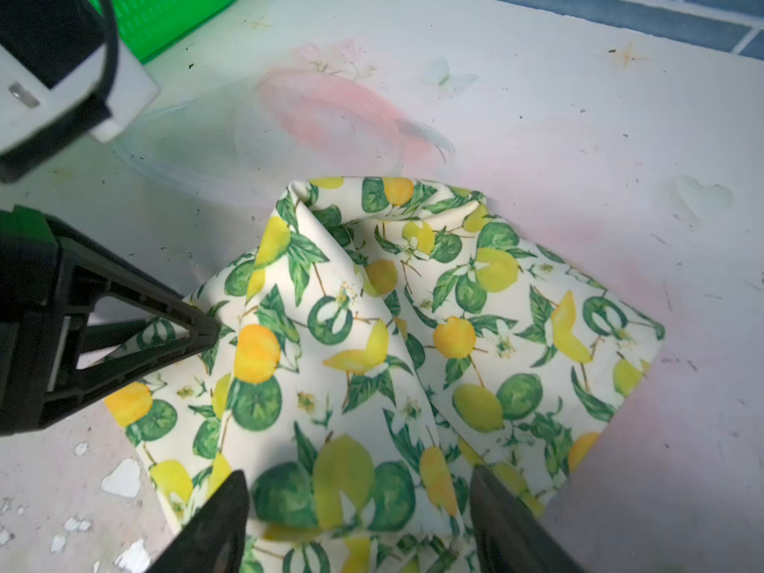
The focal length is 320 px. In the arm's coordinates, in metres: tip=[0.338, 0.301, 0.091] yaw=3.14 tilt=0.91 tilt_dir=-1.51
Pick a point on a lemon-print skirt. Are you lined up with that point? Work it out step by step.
Lemon-print skirt: at (420, 351)
Spot straight below the gripper: (353, 481)
Gap right in the picture ≈ 0.033 m
Gap up in the picture ≈ 0.057 m
Picture right, in the arm's axes = (cos(yaw), sin(yaw)) = (cos(3.14), sin(3.14)) = (-1.000, 0.002)
Picture up, in the arm's axes = (-sin(yaw), cos(yaw)) = (-0.002, -1.000)
Move = gap right · picture right + gap up · picture up = 0.033 · (-1.000, 0.002) + 0.057 · (-0.002, -1.000) = (-0.033, -0.057) m
New position = tip + move = (0.338, 0.301) + (-0.033, -0.057) = (0.305, 0.244) m
Distance to move = √((-0.033)² + (-0.057)²) = 0.066 m
Lined up (within 0.02 m)? 0.066 ≥ 0.02, so no
